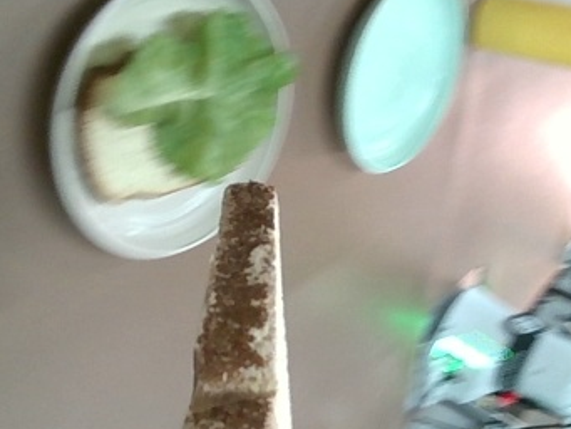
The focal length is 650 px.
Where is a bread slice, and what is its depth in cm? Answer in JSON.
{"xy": [123, 165], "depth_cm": 43.2}
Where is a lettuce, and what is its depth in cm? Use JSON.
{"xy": [201, 81], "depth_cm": 42.0}
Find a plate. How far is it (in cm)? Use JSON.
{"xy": [406, 47], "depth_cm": 66.2}
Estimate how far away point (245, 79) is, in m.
0.45
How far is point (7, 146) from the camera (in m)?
0.38
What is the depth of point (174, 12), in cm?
42.7
